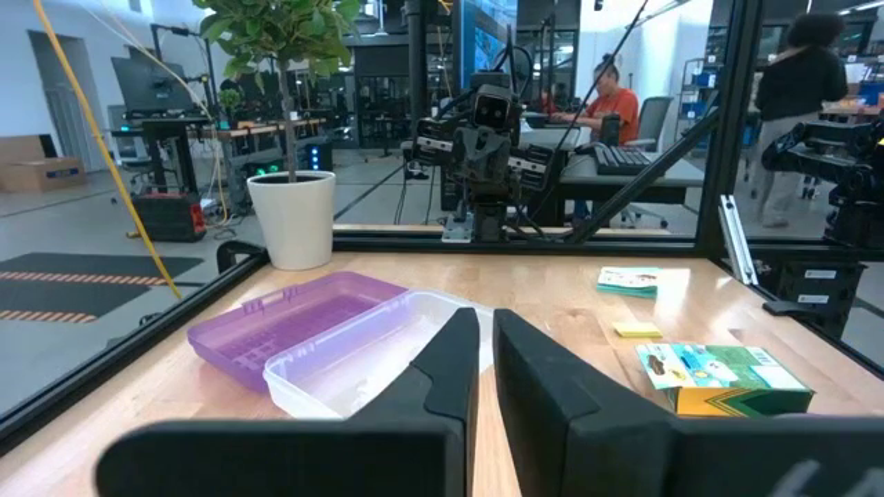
For the arm to point straight at the yellow eraser, its up/down shift in the gripper's own frame is 7.8 inches down.
The yellow eraser lies to the gripper's right.
